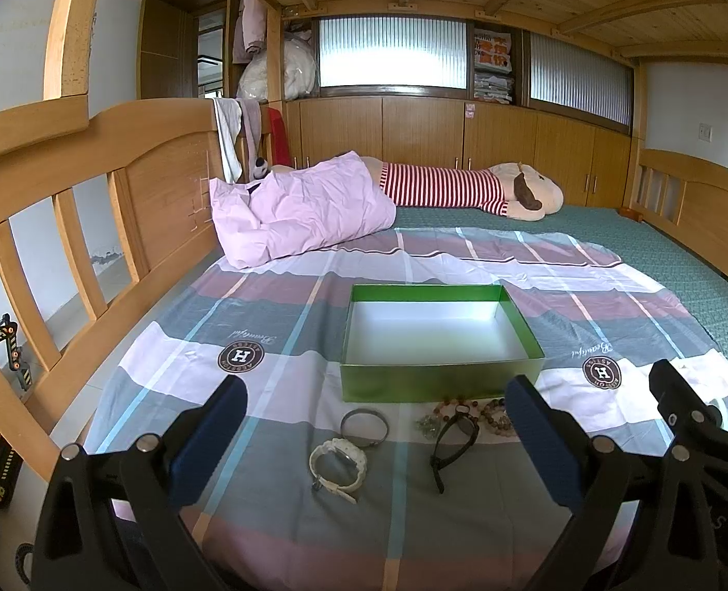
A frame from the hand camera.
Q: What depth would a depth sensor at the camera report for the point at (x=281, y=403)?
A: 410 mm
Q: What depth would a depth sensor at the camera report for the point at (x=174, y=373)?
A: 446 mm
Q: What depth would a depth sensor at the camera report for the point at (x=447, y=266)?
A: 754 mm
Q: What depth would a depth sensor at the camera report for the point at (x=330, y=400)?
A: 416 mm
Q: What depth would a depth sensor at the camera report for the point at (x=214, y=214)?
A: 759 mm
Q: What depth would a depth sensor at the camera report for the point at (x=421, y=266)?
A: 749 mm
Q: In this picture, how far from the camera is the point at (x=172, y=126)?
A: 552 mm
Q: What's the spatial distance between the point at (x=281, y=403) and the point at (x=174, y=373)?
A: 202 mm
